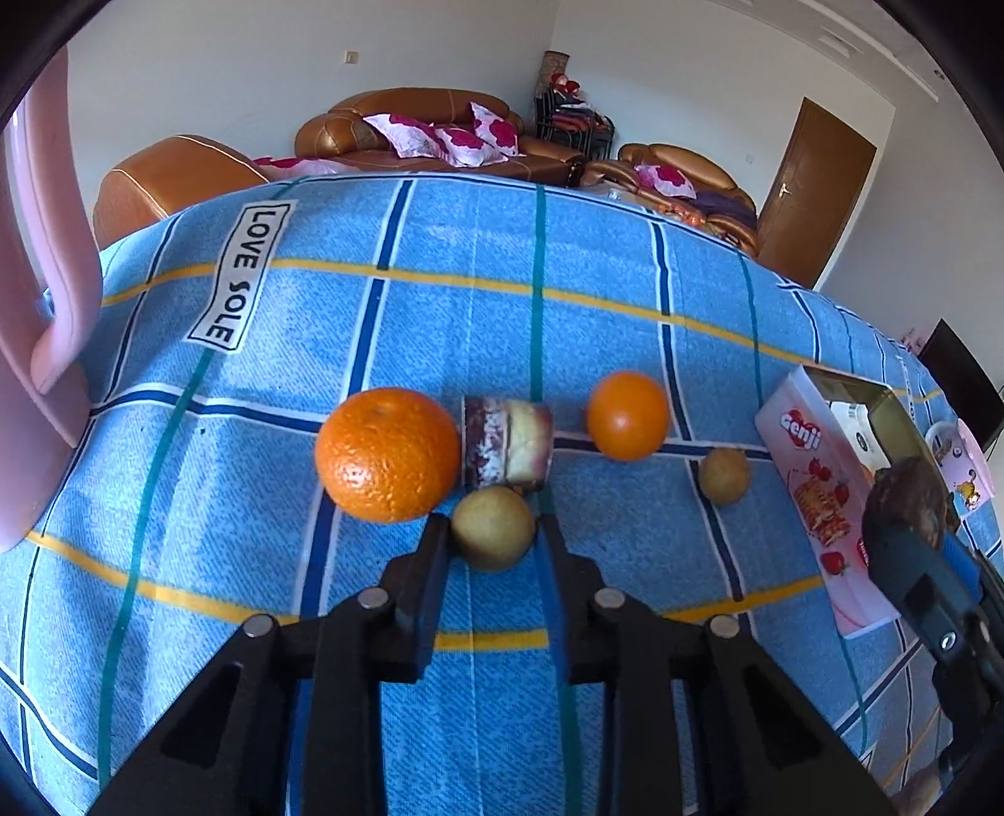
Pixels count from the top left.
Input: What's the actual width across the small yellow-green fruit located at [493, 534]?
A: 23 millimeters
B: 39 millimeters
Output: A
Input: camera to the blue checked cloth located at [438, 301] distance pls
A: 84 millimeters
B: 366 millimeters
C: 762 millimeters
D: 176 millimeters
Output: D
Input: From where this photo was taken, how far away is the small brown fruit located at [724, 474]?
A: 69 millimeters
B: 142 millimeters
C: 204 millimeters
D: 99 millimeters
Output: B
